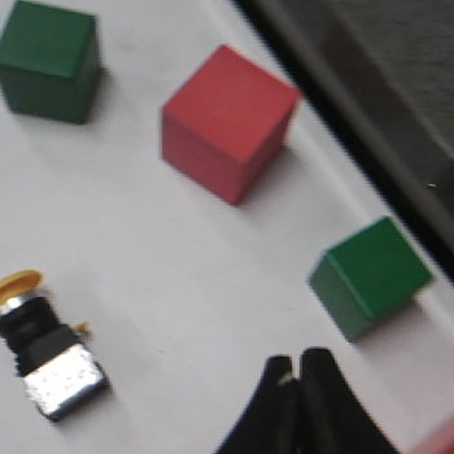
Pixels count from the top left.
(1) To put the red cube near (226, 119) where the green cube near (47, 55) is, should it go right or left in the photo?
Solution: left
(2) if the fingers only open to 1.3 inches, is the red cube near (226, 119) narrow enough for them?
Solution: no
